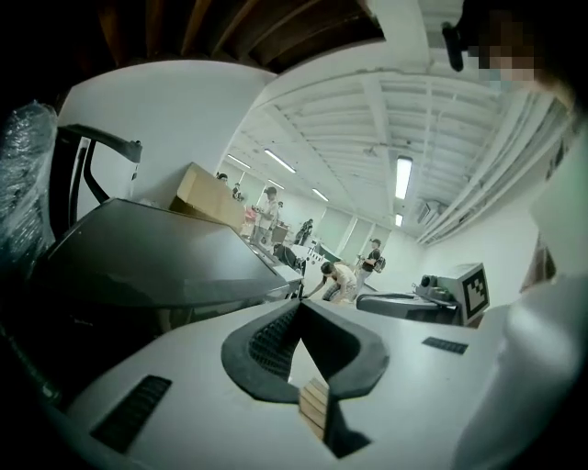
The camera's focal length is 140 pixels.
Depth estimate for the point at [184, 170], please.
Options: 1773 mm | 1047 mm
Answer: 1047 mm
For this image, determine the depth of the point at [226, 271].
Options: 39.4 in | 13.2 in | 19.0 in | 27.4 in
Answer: 13.2 in
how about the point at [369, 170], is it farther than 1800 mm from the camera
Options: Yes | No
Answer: Yes
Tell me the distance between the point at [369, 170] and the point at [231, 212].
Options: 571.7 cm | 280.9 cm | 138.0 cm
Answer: 280.9 cm
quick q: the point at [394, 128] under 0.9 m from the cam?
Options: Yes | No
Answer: No
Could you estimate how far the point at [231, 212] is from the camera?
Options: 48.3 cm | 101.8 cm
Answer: 101.8 cm
